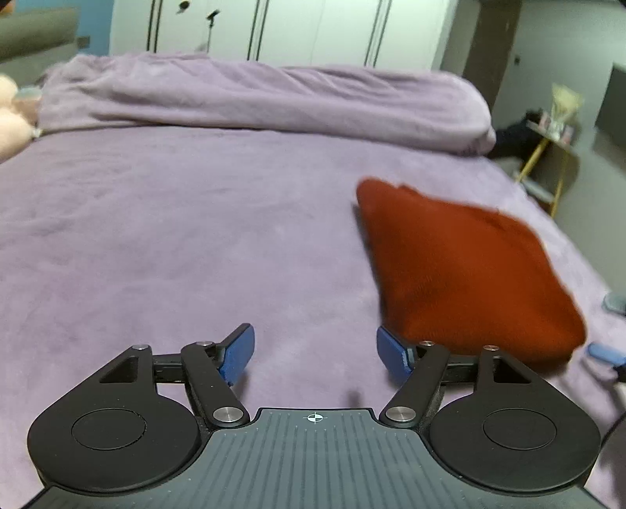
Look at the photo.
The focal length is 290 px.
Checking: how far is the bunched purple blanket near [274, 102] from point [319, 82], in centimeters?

22.9

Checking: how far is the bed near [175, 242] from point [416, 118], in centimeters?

62.5

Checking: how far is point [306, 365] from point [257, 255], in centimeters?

12.4

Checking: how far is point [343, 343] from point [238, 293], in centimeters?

9.6

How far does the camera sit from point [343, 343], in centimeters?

21.4

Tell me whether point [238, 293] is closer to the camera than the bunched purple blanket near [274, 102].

yes

